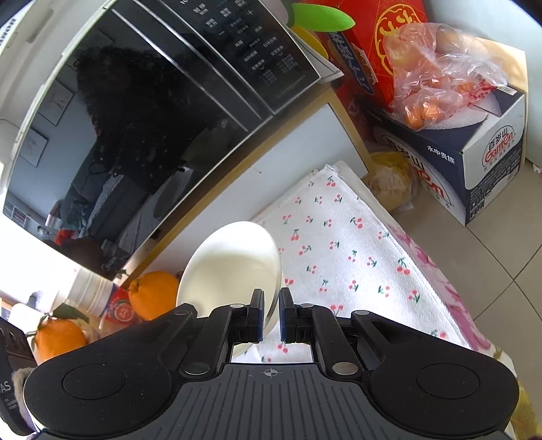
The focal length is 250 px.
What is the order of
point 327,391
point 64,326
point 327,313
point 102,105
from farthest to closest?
point 64,326, point 102,105, point 327,313, point 327,391

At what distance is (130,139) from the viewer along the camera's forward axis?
248 millimetres

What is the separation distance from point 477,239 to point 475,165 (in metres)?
0.19

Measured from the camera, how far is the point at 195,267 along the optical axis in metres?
0.20

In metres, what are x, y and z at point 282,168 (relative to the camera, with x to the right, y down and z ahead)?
(0.016, -0.101, 0.382)

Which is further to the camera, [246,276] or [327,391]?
[246,276]

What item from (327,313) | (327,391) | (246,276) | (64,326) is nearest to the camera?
(327,391)

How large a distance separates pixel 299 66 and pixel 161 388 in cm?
30.7

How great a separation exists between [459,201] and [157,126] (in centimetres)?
54.3

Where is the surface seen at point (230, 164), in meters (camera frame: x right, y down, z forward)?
(-0.062, -0.105, 0.369)

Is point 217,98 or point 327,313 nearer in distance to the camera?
point 327,313

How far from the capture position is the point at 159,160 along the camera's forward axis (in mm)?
277

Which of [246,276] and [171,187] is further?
[171,187]

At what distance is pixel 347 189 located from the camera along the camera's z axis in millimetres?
309

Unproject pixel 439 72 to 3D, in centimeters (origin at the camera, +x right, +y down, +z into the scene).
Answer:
(28.5, -27.4, 29.2)

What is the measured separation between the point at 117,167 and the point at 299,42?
0.27m

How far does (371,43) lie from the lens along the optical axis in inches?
12.77

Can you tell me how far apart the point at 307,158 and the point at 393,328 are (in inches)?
13.46

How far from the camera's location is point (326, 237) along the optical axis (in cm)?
30.3

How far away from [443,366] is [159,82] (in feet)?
1.01

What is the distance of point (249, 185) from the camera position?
1.269ft

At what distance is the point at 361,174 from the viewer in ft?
1.42

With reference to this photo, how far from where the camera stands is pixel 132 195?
29.3cm
